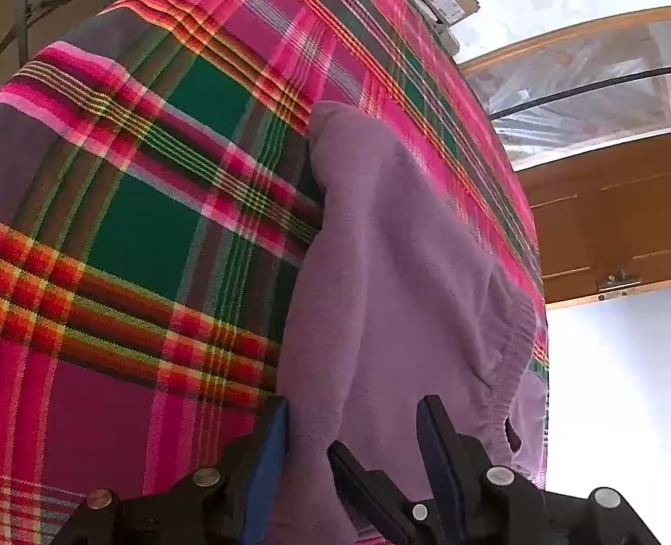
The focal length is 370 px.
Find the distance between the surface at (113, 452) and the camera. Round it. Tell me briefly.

The surface at (113, 452) has a depth from the camera of 0.09 m.

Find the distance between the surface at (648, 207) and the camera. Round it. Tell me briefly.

The surface at (648, 207) has a depth from the camera of 1.19 m.

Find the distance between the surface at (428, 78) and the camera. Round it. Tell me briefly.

The surface at (428, 78) has a depth from the camera of 0.41 m.

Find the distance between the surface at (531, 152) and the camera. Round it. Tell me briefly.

The surface at (531, 152) has a depth from the camera of 1.89 m.

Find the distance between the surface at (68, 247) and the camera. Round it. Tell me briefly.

The surface at (68, 247) has a depth from the camera of 0.10 m.

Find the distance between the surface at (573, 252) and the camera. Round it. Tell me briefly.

The surface at (573, 252) has a depth from the camera of 1.34 m.

